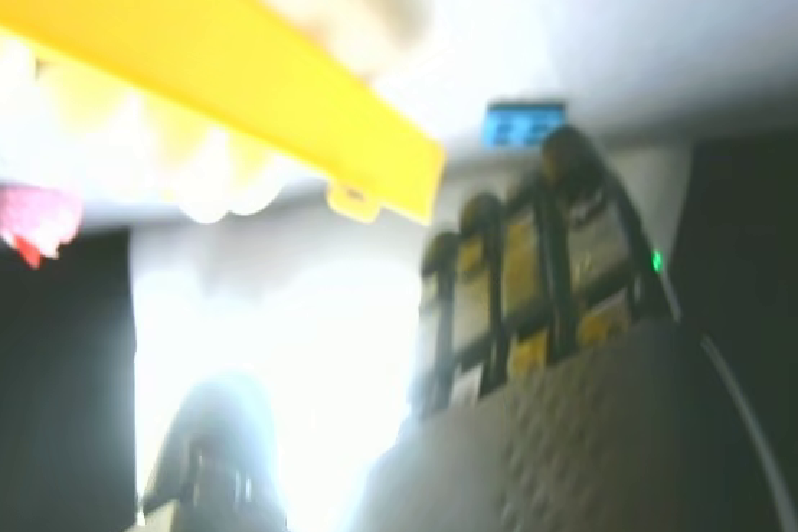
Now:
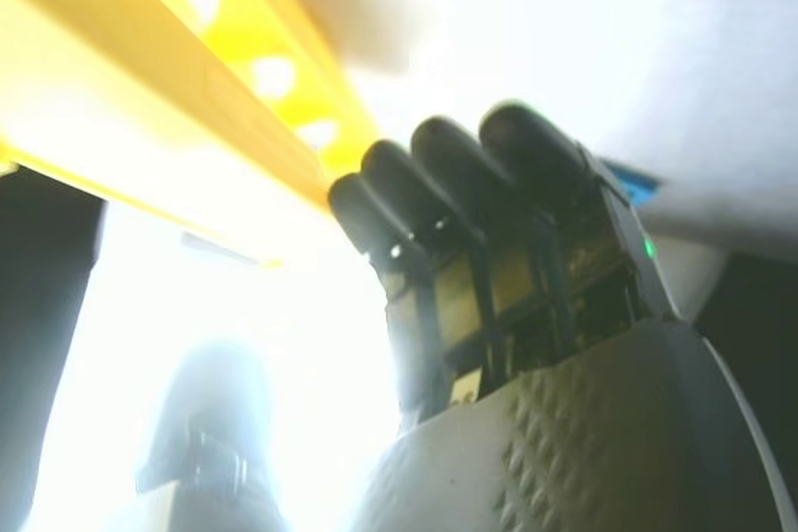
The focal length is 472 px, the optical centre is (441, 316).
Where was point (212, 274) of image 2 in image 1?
[233, 332]
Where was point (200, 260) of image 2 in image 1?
[220, 323]
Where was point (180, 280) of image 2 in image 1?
[209, 346]
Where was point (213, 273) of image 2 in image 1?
[234, 330]
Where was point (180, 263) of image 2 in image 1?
[205, 331]
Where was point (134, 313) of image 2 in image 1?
[181, 387]
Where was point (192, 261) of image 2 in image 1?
[213, 327]
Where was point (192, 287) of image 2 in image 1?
[220, 349]
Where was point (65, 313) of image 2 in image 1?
[127, 406]
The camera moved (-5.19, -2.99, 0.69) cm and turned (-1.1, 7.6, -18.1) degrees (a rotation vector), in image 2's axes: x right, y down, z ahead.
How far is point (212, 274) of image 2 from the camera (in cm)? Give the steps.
Same point in image 1: (233, 332)
Lens distortion: small
With the camera's turn undone = (233, 332) rotated by (1.1, -7.6, 18.1) degrees = (161, 243)
Parallax in x = 161 - 212 = -51 px
Pixels from centre = 161 - 441 = -280 px
Depth = (focal length · move right - pixels from centre · move ahead) / parallax = (472 · (-5.19) - (-280) · 0.69) / (-51) = (-2449.68 - (-193.2)) / (-51) = -2256.48 / (-51) = 44.2 cm
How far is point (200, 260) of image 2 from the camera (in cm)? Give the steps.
Same point in image 1: (220, 323)
Lens distortion: small
With the camera's turn undone = (220, 323) rotated by (1.1, -7.6, 18.1) degrees = (150, 230)
Parallax in x = 150 - 200 = -50 px
Pixels from centre = 150 - 441 = -291 px
Depth = (focal length · move right - pixels from centre · move ahead) / parallax = (472 · (-5.19) - (-291) · 0.69) / (-50) = (-2449.68 - (-200.79)) / (-50) = -2248.89 / (-50) = 45.0 cm
